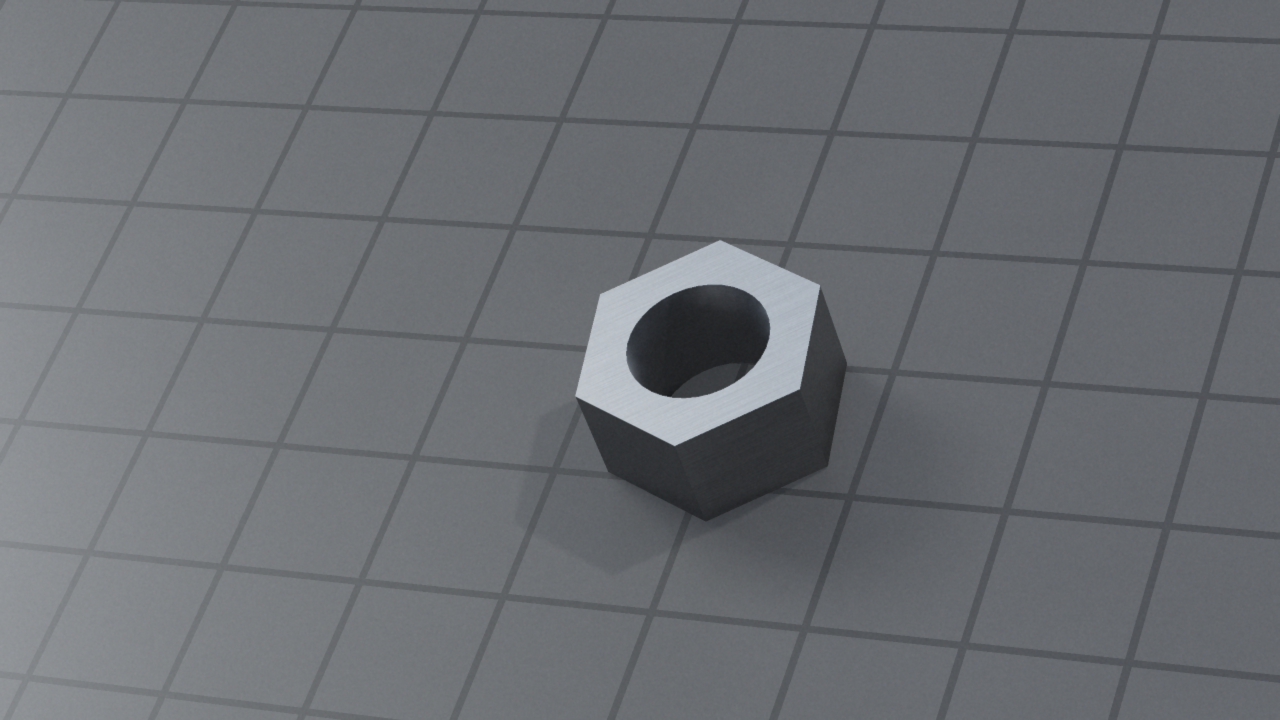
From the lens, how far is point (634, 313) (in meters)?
0.618

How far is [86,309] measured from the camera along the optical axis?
0.685 metres

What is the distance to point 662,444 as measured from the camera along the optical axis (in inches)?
23.61

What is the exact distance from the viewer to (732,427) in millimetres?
598

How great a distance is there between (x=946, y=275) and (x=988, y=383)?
2.7 centimetres

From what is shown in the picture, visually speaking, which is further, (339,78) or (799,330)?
(339,78)

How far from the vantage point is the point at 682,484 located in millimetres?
606

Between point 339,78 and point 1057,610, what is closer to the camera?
point 1057,610

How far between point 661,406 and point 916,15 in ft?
0.369

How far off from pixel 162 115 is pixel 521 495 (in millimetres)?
134

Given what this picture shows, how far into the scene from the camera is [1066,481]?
59.7cm

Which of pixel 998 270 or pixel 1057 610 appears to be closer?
pixel 1057 610

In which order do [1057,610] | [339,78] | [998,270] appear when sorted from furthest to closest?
[339,78]
[998,270]
[1057,610]

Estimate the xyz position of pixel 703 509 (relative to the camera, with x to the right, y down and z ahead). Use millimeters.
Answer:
(10, 25, 609)

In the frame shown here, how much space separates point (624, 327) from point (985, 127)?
82 millimetres

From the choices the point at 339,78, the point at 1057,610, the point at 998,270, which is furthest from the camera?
the point at 339,78

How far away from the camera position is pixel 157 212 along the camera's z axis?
697 mm

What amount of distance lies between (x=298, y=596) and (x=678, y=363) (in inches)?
2.97

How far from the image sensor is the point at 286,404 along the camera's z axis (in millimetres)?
655

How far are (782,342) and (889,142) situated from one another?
0.067m

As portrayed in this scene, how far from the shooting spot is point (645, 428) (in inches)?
23.65

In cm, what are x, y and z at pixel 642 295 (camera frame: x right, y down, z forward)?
(0.0, -1.1, 62.0)

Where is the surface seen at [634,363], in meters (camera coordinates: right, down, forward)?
(-0.001, 0.001, 0.617)
